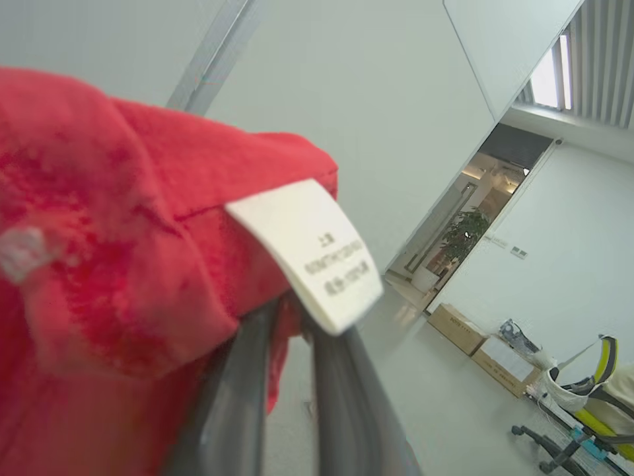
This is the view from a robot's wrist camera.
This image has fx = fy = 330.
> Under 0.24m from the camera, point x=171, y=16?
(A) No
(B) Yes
A
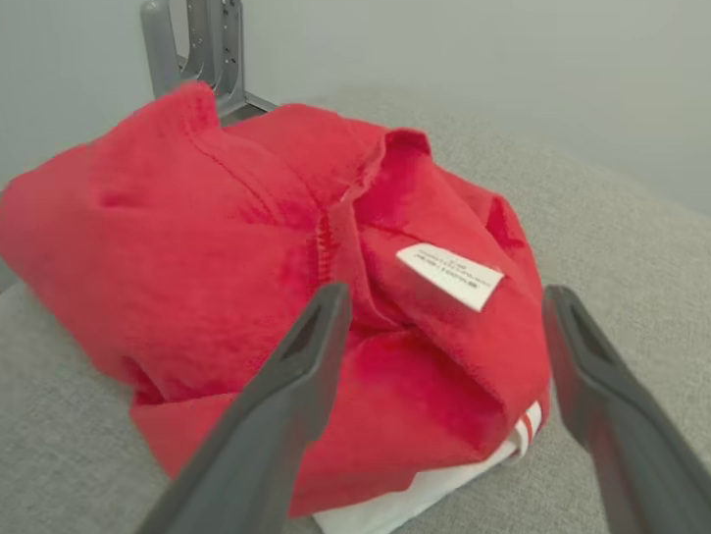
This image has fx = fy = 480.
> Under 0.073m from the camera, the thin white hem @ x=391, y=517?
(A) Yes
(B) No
B
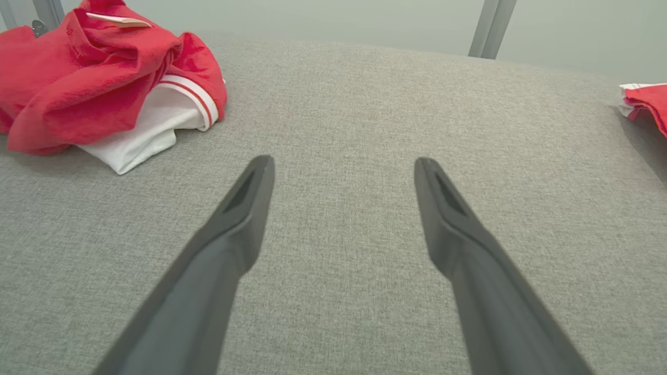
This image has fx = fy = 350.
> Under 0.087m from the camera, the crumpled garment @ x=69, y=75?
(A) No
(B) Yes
A
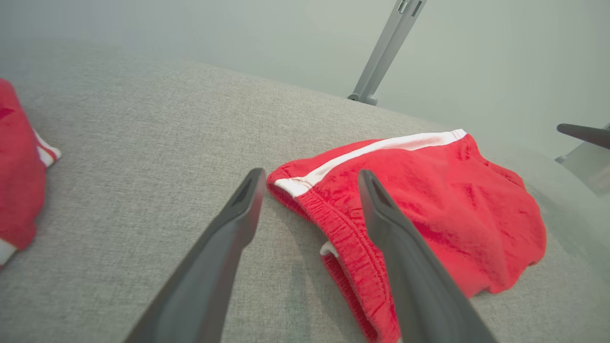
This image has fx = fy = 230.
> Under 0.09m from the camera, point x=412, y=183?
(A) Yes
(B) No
B
